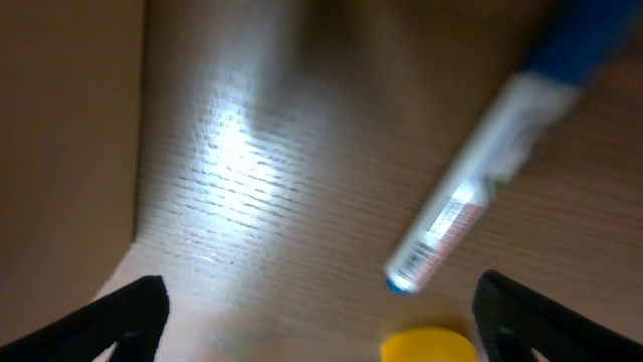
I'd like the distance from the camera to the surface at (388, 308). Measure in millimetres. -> 171 millimetres
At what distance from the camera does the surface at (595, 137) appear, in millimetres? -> 110 millimetres
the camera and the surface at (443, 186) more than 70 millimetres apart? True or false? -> true
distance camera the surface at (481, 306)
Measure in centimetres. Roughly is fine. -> 9 centimetres
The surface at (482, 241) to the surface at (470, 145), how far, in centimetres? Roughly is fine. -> 5 centimetres
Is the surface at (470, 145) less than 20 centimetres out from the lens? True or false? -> true
